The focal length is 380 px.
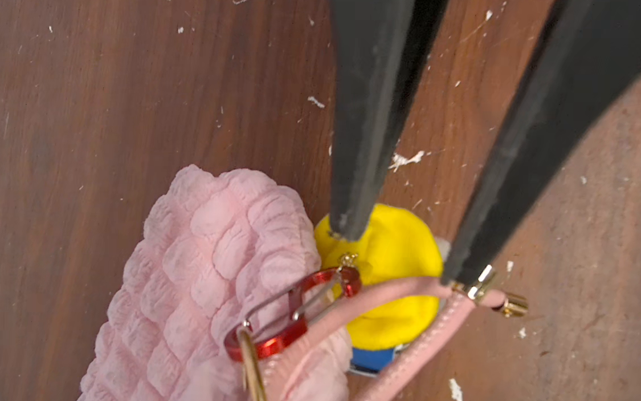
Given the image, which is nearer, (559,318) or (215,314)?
(215,314)

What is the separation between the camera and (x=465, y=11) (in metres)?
0.245

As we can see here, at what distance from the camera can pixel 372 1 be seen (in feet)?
0.209

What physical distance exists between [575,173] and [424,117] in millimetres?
82

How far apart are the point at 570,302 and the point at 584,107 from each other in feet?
0.650

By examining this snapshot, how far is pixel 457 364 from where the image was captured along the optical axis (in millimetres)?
230

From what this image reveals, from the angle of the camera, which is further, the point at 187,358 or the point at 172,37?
the point at 172,37

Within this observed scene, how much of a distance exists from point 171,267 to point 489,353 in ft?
0.598

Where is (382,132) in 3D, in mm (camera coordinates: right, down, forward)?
(11, -11, 73)

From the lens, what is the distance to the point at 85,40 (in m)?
0.307

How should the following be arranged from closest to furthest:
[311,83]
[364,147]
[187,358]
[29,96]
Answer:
1. [364,147]
2. [187,358]
3. [311,83]
4. [29,96]

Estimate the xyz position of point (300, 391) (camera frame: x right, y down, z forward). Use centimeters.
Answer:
(-0.6, 4.5, 9.5)

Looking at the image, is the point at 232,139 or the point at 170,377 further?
the point at 232,139

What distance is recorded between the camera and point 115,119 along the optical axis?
293 mm

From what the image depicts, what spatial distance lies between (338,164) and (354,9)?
0.082 feet

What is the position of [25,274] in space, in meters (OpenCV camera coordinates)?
(-0.257, 0.060, 0.296)

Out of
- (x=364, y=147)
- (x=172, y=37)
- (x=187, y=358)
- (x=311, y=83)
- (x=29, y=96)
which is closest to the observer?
(x=364, y=147)

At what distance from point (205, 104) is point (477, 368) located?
23.7 centimetres

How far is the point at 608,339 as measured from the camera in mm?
223

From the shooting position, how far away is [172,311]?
5.33 inches

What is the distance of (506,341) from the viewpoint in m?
0.228

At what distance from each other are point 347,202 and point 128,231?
25.7 centimetres

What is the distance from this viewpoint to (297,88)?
0.263m
